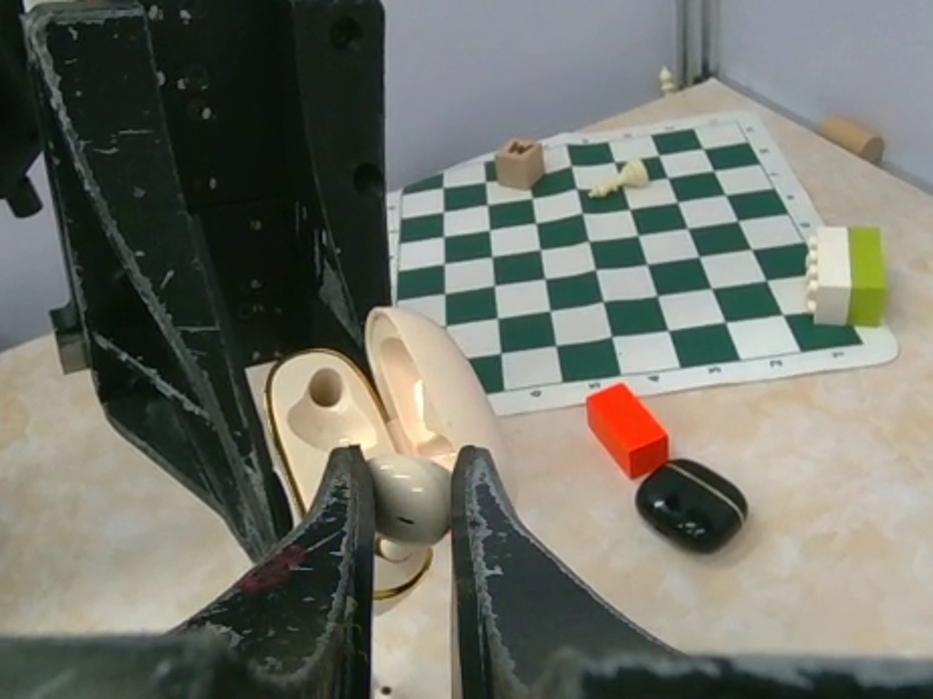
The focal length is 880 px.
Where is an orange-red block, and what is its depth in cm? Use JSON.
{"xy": [627, 430], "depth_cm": 48.7}
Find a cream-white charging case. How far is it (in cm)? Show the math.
Position in the image: (420, 415)
Edges: (270, 427), (479, 383)
Apparent size = √((479 - 270)² + (427 - 383)²) = 214 px
Actual size ≈ 4.2 cm
Distance = focal length × actual size / apparent size = 880 × 4.2 / 214 = 17.3 cm
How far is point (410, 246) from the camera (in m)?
0.701
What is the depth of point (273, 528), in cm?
17.1
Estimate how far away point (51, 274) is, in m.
0.750
